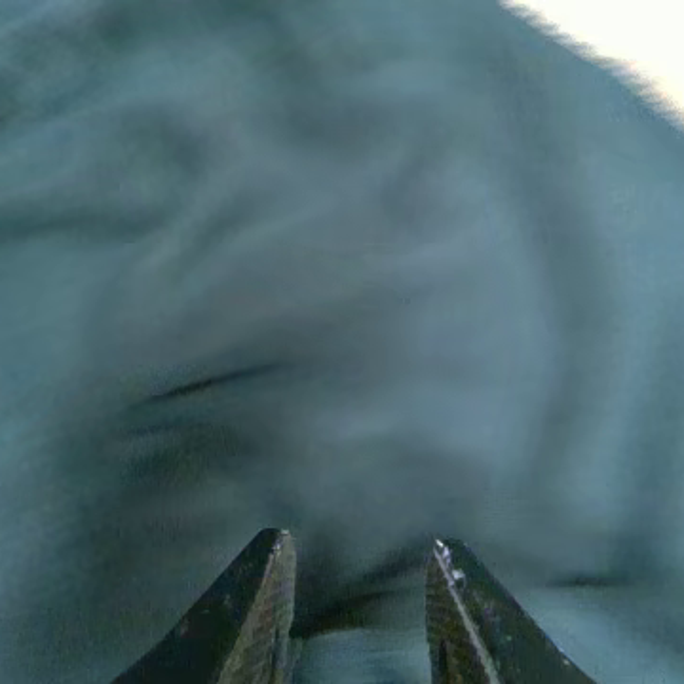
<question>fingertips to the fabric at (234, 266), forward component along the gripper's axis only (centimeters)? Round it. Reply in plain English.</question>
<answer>The remaining forward travel before the fingers are even with the fabric at (234, 266) is 11 cm.</answer>
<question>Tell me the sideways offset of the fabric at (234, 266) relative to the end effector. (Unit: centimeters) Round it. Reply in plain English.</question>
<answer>The off-center distance of the fabric at (234, 266) from the gripper centerline is 4 cm left.</answer>
